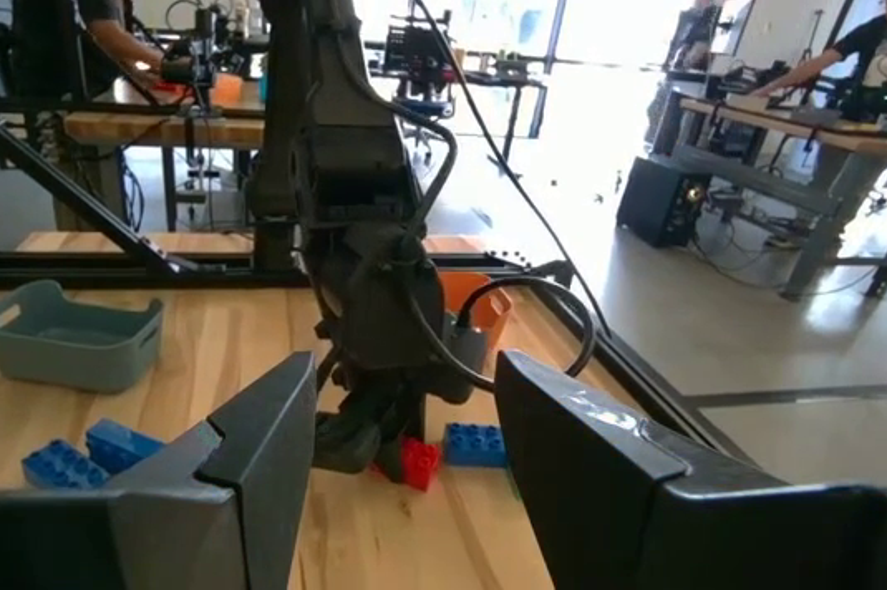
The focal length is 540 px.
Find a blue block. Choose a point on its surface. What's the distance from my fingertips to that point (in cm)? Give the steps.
Where the fingertips would meet: pixel (421, 380), depth ≈ 10.9 cm
Blue block: pixel (473, 440), depth ≈ 45.7 cm
Ahead = object depth − fingertip depth = 45.7 − 10.9 = 34.8 cm
Right of the fingertips ≈ 7.8 cm
Down from the fingertips ≈ 11.0 cm
Total distance = √(ahead² + right² + down²) = √(34.8² + 7.8² + 11.0²) = 37.3 cm
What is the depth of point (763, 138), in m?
3.149
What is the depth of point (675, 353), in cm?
219.1
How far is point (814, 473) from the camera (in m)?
1.647
